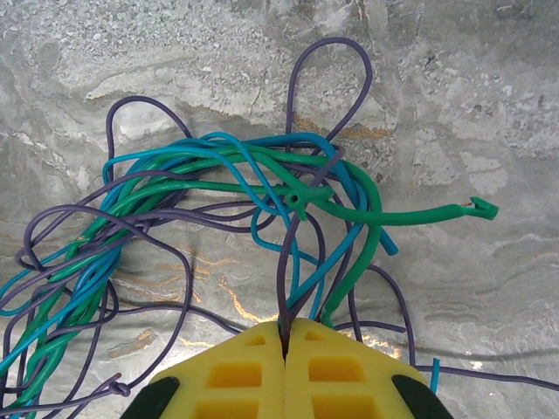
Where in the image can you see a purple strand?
[283, 262]

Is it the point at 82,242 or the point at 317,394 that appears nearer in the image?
the point at 317,394

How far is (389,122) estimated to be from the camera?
11.7 centimetres

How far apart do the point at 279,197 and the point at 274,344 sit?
0.180 ft

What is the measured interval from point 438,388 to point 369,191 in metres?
0.076

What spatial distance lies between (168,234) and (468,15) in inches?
5.14

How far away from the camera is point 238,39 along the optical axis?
124 mm

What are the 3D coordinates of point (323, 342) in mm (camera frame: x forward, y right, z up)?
(77, 10, -30)

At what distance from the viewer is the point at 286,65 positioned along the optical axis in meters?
0.121

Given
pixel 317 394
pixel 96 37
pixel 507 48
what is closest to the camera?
pixel 317 394

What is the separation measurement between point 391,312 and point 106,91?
138 millimetres

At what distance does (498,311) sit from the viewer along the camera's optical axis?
0.115 meters

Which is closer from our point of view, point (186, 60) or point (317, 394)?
point (317, 394)

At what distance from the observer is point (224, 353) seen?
0.241 feet

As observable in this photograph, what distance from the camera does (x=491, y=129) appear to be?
0.111 metres

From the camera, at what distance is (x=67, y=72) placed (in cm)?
13.7

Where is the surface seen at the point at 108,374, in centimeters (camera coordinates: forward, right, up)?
(14.3, -7.3, -7.0)

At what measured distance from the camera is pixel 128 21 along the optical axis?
13.1 cm
